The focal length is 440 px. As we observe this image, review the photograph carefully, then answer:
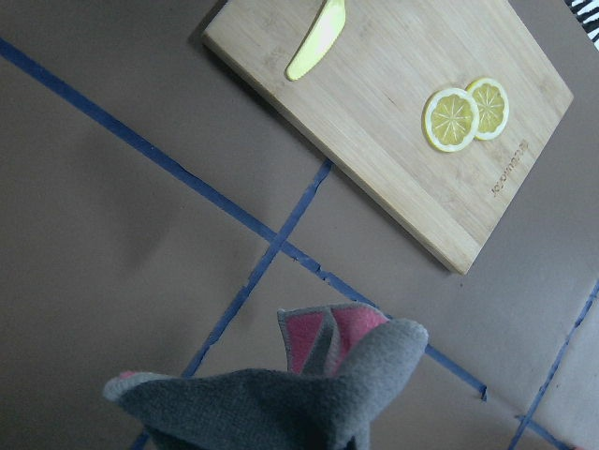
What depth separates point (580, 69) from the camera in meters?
0.498

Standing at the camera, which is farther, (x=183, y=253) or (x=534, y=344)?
(x=534, y=344)

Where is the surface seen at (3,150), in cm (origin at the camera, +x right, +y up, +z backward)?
(-19.9, 5.2, -29.0)

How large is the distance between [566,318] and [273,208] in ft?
1.329

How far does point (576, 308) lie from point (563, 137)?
21.1 cm

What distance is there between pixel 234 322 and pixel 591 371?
0.488 meters

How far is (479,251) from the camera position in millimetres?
465

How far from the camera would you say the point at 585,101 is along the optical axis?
50.6 centimetres

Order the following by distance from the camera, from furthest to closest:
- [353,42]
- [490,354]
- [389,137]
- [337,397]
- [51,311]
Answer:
[490,354] > [389,137] > [353,42] > [51,311] > [337,397]

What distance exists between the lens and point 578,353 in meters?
0.547

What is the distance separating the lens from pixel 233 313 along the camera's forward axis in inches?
14.37

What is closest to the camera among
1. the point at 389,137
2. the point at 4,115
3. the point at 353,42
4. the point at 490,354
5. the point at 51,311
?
the point at 4,115

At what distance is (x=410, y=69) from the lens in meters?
0.390

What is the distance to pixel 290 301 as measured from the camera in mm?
384

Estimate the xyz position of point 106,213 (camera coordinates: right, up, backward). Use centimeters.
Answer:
(-14.2, 1.0, -31.9)

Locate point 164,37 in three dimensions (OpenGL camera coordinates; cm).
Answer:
(-10.1, 14.1, -32.3)

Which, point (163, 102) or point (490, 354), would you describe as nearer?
point (163, 102)

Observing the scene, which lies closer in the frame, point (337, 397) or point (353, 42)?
point (337, 397)

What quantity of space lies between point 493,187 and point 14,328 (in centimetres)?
43.6

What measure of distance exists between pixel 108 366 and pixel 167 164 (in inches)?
6.27

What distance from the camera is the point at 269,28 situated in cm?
33.7

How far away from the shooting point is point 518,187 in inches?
18.13
